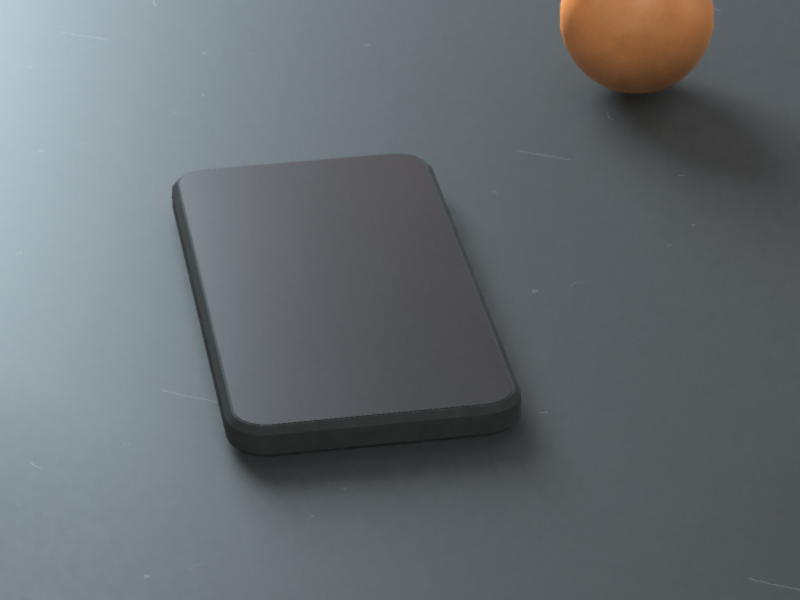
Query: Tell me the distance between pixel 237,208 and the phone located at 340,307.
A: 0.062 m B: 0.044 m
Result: A
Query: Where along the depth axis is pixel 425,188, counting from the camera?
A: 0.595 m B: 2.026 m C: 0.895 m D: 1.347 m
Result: C
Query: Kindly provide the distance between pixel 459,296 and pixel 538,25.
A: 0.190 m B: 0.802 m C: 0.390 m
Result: A
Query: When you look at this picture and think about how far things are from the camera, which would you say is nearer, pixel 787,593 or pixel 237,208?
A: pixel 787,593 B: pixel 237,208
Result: A
